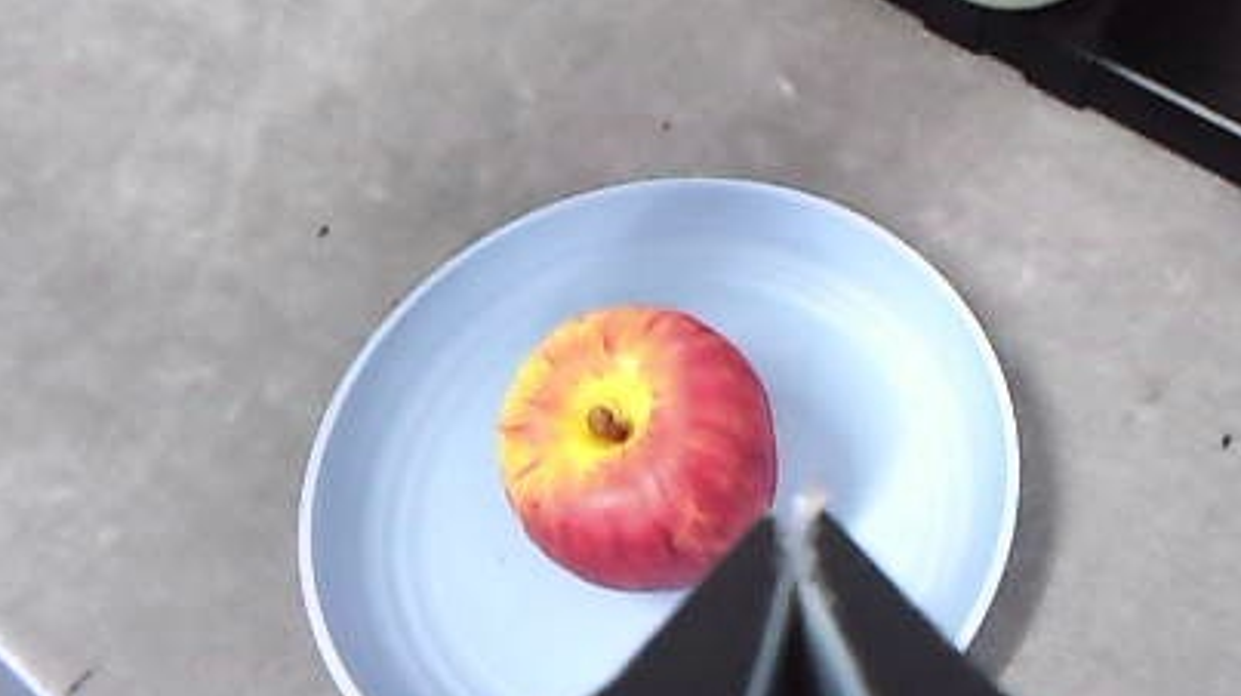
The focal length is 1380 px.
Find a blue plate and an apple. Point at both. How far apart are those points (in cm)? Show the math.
Blue plate: pixel (463, 642), depth: about 38.0 cm
Apple: pixel (635, 432), depth: about 34.9 cm
Offset in the image plane: about 7.9 cm
Depth offset = 38.0 - 34.9 = 3.1 cm
Distance = sqrt(offset in the image plane^2 + depth offset^2) = sqrt(7.9^2 + 3.1^2) = 8.5 cm
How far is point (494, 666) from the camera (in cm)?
37.6
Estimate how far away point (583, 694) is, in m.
0.371
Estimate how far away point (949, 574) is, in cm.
37.4
